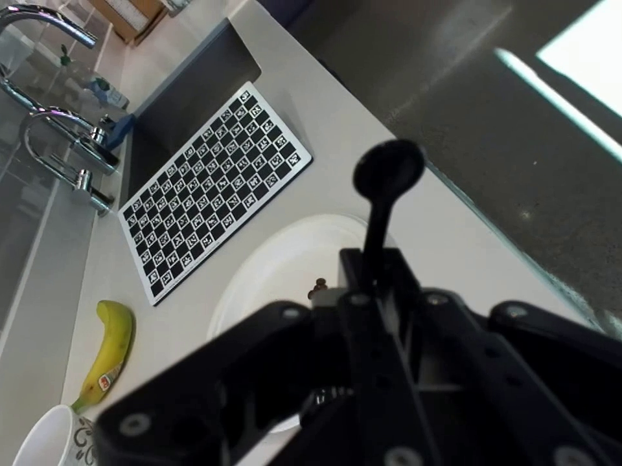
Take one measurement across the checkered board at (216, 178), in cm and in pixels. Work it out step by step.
Actual span: about 29.6 cm
Edge pixels: (133, 256), (281, 120)
Apparent span = sqrt((281 - 133)^2 + (256 - 120)^2) = 201 px
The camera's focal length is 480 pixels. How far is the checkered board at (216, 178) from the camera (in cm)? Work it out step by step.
Depth = focal length * actual span / apparent span = 480 * 29.6 / 201 = 70.7 cm
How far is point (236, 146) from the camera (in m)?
0.692
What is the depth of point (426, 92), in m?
2.130
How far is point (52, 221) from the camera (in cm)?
94.0
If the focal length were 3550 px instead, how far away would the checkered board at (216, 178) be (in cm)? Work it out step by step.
Depth = focal length * actual span / apparent span = 3550 * 29.6 / 201 = 522.8 cm
